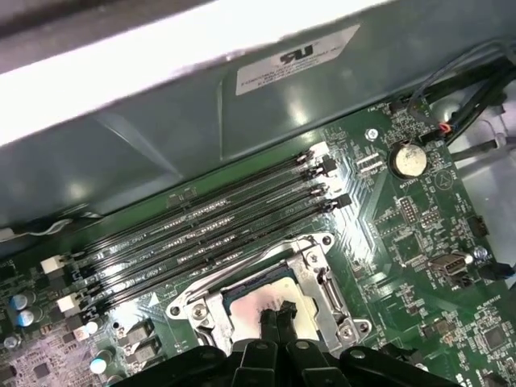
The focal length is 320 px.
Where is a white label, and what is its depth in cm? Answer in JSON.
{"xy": [314, 52], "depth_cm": 7.7}
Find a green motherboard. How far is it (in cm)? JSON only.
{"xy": [359, 179], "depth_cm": 19.4}
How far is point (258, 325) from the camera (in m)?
0.174
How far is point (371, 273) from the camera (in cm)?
19.1
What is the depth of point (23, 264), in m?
0.171
